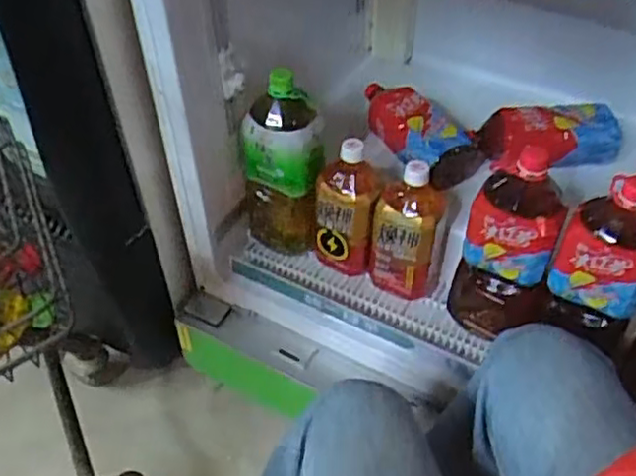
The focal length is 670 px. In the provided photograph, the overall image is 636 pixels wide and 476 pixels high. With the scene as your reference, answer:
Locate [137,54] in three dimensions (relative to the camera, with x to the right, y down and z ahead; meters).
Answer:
(-0.203, -0.206, 0.756)

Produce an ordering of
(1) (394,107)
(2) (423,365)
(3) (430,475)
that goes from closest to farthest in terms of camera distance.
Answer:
(3) (430,475) < (2) (423,365) < (1) (394,107)

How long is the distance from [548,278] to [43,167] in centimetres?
64.5

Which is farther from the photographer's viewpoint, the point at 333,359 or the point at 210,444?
the point at 210,444

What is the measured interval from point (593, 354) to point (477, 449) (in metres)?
0.181

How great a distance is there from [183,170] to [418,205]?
326mm

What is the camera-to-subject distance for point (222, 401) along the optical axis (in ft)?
4.036

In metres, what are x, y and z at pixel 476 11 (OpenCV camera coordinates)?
(0.239, -0.343, 1.018)

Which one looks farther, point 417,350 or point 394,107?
point 394,107

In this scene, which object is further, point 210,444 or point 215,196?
point 210,444

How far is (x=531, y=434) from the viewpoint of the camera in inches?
24.97

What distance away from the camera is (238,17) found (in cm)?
103.6

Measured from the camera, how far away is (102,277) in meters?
1.015

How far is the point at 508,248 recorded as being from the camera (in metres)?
0.821

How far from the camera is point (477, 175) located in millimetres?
1048

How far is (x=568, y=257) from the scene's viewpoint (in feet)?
2.617

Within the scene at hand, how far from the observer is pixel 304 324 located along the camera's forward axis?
3.345 ft

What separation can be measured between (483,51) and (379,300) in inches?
17.35

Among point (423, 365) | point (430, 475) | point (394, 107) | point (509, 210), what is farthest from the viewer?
point (394, 107)

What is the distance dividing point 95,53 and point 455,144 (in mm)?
518

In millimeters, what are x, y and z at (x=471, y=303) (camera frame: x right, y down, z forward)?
(213, 91, 936)

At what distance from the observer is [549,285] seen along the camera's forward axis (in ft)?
2.757

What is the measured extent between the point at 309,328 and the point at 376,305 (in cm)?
10.8
